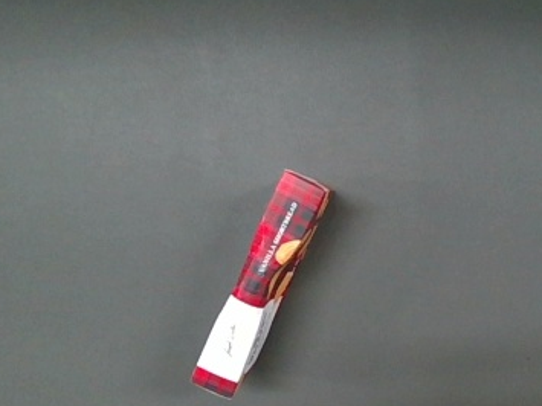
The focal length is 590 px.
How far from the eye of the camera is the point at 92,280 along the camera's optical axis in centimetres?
65.0

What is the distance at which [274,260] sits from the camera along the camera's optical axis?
0.52 meters

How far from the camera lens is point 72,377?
2.145 ft

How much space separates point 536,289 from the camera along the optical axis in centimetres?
58.5

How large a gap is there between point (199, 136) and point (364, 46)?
192mm

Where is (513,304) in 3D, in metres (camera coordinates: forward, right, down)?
(0.588, 0.254, 0.105)

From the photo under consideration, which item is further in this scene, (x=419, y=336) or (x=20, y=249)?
(x=20, y=249)

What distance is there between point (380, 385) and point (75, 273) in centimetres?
34.6

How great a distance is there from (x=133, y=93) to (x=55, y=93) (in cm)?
8.1

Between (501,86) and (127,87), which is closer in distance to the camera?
(501,86)

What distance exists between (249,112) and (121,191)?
158 millimetres

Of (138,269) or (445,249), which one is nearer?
(445,249)

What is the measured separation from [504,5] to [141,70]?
37.4 centimetres

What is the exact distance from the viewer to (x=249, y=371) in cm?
62.7

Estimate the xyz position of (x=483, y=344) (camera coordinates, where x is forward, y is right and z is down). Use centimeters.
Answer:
(59.2, 22.4, 14.8)

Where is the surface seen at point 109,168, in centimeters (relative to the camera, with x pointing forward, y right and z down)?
(64.8, -16.5, -3.3)

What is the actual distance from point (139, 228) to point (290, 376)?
223 mm

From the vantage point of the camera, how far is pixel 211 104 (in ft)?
2.08

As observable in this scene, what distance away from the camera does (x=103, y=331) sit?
64.9 cm

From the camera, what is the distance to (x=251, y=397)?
62.7cm

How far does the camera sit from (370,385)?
0.61 metres
